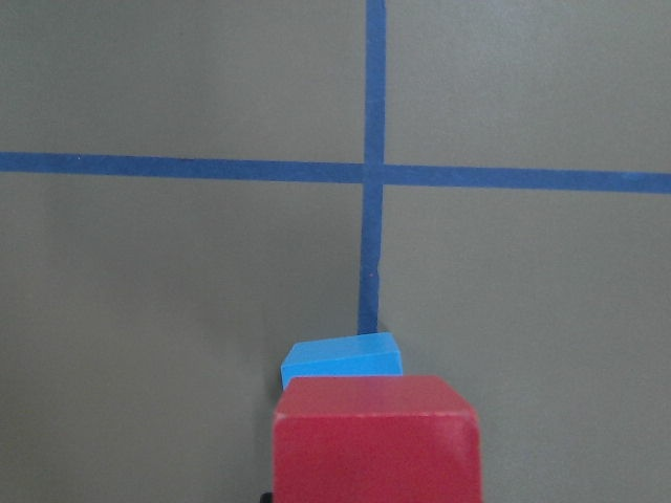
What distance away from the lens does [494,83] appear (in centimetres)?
24.1

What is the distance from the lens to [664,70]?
23.9cm

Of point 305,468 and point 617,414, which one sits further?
point 617,414

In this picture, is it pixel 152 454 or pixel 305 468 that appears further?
pixel 152 454

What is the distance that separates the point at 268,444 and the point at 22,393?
5.03 inches

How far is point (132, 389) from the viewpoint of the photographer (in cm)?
24.5

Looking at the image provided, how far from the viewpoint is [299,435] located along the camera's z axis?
4.74 inches

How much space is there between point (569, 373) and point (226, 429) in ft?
0.568

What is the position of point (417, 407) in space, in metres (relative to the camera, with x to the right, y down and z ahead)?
(0.021, 0.040, 0.126)

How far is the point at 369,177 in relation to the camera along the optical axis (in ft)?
0.794

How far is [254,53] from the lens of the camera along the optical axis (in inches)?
9.53

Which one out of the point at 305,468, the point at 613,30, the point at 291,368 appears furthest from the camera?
the point at 613,30

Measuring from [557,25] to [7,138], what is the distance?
28.0 centimetres

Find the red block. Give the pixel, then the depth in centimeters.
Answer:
(375, 439), 12.0 centimeters

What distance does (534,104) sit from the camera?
0.240 metres

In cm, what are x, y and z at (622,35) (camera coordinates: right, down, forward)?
(14.2, -10.8, 23.9)

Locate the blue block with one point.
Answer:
(344,358)

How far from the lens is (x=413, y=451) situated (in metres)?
0.120

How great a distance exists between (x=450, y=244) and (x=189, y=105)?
0.147 m
